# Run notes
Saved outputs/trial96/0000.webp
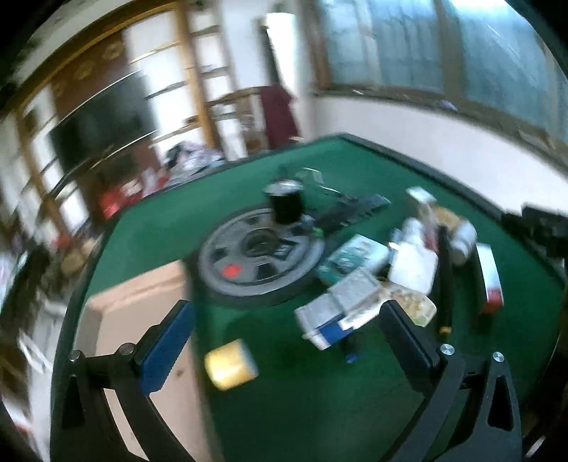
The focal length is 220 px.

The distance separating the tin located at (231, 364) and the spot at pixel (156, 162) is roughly 221.1 cm.
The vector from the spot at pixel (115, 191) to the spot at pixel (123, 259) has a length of 205.0 cm.
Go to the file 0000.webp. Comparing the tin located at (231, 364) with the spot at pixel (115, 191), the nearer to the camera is the tin located at (231, 364).
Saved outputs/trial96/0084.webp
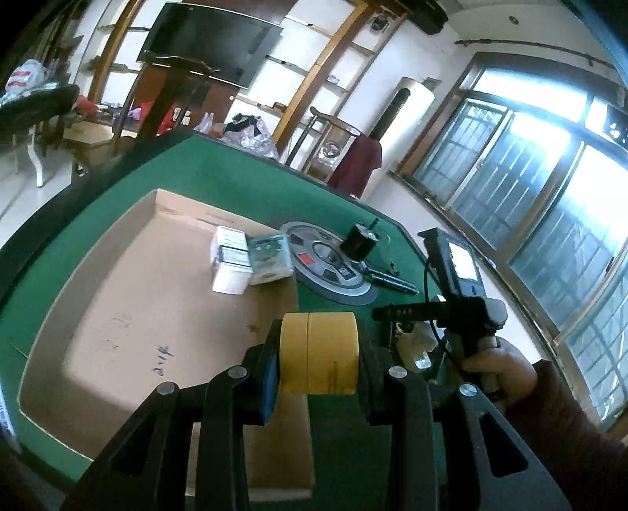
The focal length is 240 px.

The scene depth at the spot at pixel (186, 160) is 43.2 cm.
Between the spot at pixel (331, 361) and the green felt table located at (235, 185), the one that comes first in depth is the spot at pixel (331, 361).
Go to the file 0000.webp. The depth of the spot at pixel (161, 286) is 27.2 cm.
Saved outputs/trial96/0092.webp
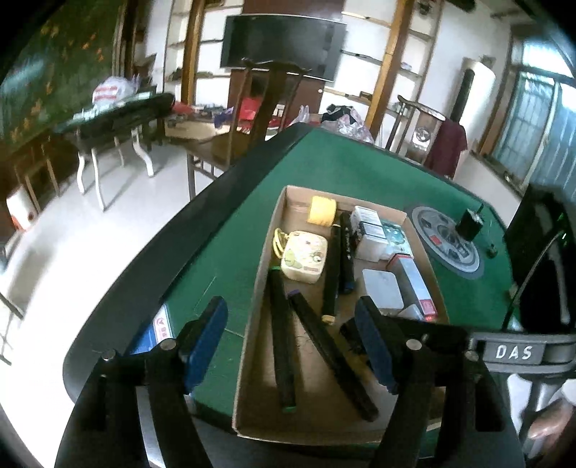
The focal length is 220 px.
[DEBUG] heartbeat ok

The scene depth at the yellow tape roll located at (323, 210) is 28.0 cm.
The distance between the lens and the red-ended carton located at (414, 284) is 22.0 cm.
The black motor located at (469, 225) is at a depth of 36.0 cm.
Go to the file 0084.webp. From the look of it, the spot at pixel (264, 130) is 163.8 cm from the camera.
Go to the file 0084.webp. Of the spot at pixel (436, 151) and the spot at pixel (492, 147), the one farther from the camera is the spot at pixel (436, 151).
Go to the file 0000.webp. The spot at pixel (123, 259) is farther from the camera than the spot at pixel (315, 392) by 21.1 cm.
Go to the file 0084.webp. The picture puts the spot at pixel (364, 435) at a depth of 19.7 cm.
